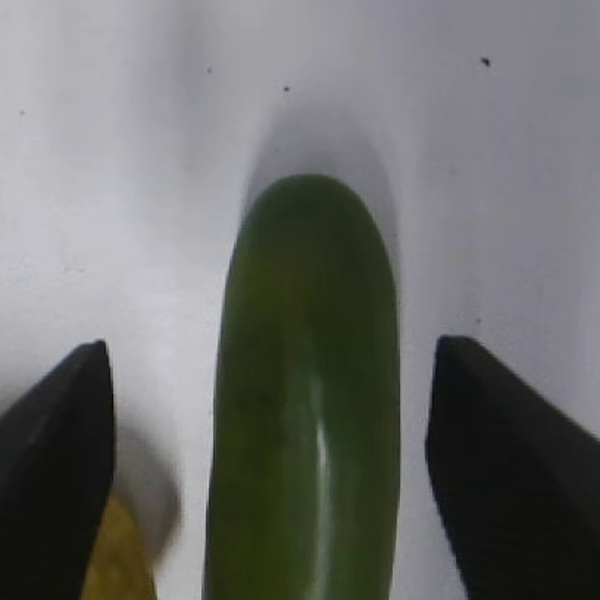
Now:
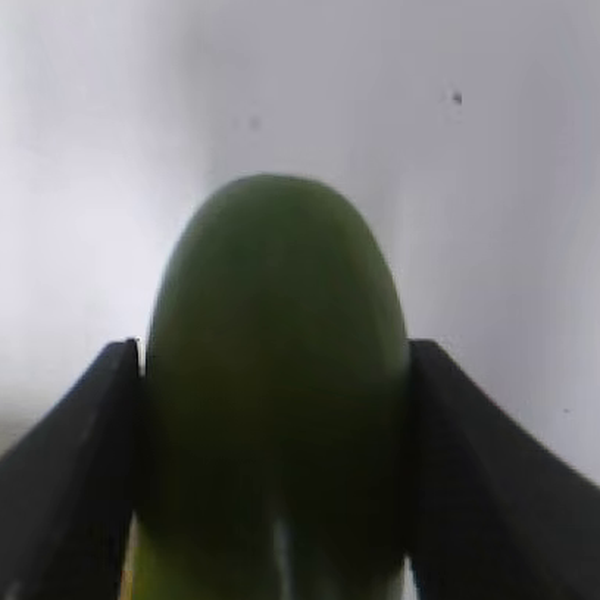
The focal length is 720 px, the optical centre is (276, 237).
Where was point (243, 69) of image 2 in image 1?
[268, 44]
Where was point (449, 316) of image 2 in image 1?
[473, 284]
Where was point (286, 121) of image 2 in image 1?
[309, 93]
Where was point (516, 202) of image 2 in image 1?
[536, 167]
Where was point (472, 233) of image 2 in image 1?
[493, 199]
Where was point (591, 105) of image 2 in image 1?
out of view
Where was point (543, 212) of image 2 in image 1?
[562, 177]
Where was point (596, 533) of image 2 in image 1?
on the gripper
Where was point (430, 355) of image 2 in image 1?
on the gripper
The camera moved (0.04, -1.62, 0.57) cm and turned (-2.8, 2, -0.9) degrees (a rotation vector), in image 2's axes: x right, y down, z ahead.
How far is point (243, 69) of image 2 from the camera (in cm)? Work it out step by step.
Match in image 1: (268, 44)
Lens distortion: small
Corrected for the turn = (268, 44) rotated by (2.8, -2, 0.9) degrees = (246, 5)
Parallax in y = 5 - 69 = -64 px
Pixels from centre = 5 - 237 = -232 px
Depth = (focal length * move down - pixels from centre * move ahead) / parallax = (720 * (-1.62) - (-232) * 0.57) / (-64) = (-1166.4 - (-132.24)) / (-64) = -1034.16 / (-64) = 16.2 cm
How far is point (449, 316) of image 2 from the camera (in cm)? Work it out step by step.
Match in image 1: (473, 284)
Lens distortion: small
Corrected for the turn = (473, 284) rotated by (2.8, -2, 0.9) degrees = (445, 251)
Parallax in y = 251 - 316 = -65 px
Pixels from centre = 251 - 237 = 14 px
Depth = (focal length * move down - pixels from centre * move ahead) / parallax = (720 * (-1.62) - 14 * 0.57) / (-65) = (-1166.4 - 7.98) / (-65) = -1174.38 / (-65) = 18.1 cm
